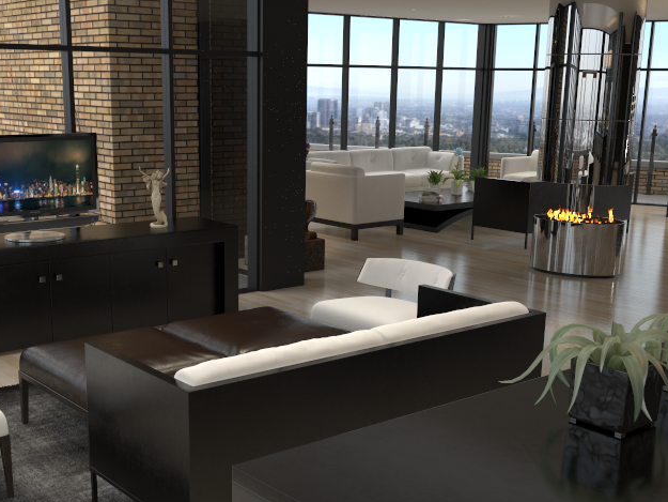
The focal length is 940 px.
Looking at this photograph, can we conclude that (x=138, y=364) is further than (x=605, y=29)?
No

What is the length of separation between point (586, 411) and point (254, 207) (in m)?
6.31

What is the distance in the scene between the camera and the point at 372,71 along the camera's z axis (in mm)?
14325

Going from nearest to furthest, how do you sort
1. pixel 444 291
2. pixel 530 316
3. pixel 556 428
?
pixel 556 428 → pixel 530 316 → pixel 444 291

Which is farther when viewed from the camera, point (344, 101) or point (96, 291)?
point (344, 101)

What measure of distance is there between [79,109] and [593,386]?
574cm

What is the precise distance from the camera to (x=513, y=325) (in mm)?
4439

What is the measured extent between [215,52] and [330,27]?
20.3 feet

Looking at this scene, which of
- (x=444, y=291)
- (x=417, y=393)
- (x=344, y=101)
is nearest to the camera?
(x=417, y=393)

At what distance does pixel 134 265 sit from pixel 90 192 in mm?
607

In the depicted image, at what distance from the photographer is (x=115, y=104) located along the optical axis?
7.29m

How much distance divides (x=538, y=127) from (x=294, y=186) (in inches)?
325

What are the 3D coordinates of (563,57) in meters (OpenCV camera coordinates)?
(2.13, -1.79, 9.08)

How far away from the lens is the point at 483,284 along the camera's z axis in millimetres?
8886

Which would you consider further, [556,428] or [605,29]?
[605,29]

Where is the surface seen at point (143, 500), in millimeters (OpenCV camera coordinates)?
(-751, 982, 3629)

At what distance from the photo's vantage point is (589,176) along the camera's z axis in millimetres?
9087

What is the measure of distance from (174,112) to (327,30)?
6.45 metres

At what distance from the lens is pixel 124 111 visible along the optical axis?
24.1ft

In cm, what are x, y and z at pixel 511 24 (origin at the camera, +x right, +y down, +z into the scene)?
(282, -360, 1561)

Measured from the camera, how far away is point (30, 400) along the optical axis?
5.31 meters

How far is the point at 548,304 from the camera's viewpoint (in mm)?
8106

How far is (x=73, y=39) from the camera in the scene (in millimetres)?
6996
